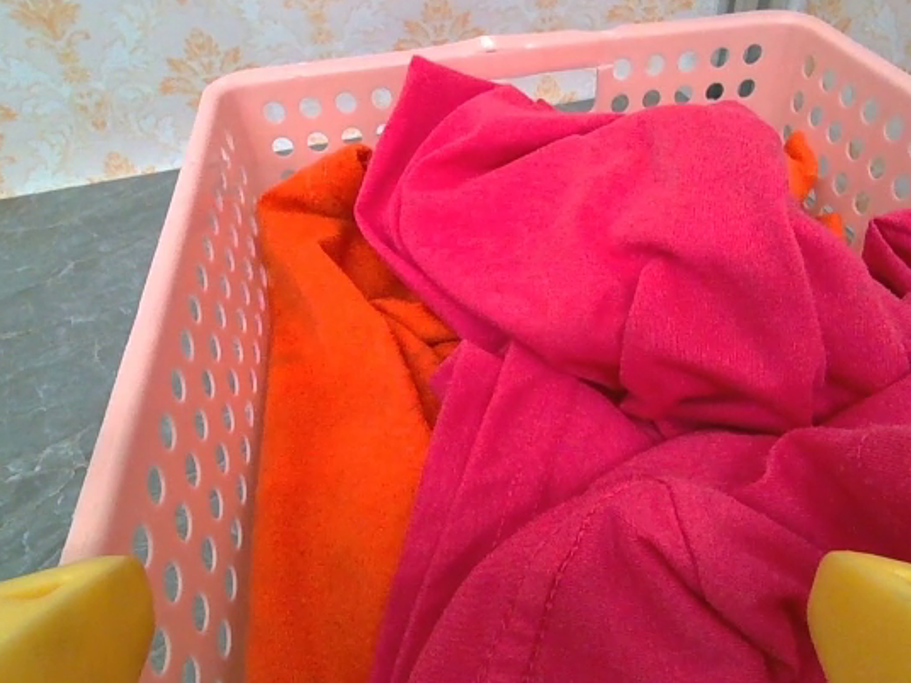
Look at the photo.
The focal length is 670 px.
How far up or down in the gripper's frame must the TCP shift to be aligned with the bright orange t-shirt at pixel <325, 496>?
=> Down: 1.7 inches
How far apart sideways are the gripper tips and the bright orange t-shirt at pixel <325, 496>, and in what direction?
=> Left: 1.6 inches
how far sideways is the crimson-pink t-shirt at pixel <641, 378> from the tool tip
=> Right: 1.6 inches
